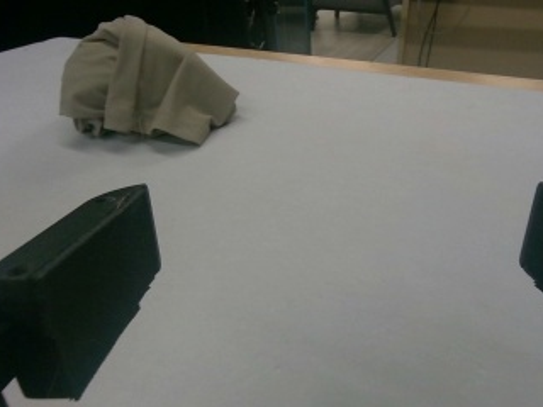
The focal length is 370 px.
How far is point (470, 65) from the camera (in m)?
1.350
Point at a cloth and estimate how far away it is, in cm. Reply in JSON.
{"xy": [143, 82], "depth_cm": 30.3}
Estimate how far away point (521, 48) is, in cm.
123.8
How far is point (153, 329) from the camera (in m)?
0.170
